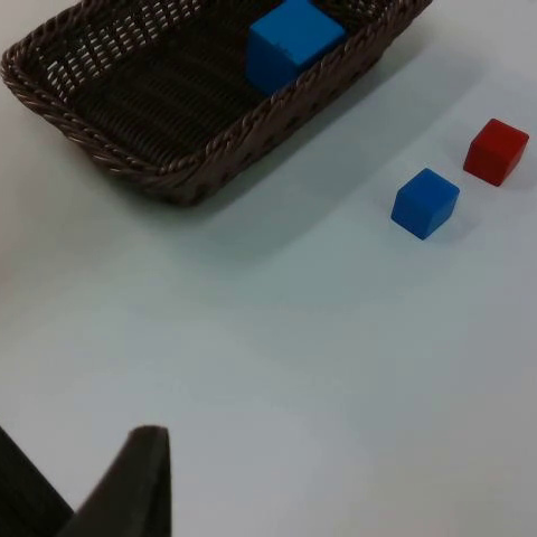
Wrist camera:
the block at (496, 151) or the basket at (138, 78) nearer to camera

The block is nearer.

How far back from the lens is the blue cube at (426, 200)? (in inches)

Around 17.4 in.

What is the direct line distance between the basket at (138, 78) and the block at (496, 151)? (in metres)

It's about 0.276 m.

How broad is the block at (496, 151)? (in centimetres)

3.1 cm

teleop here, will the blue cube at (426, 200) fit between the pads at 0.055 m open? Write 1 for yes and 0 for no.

1

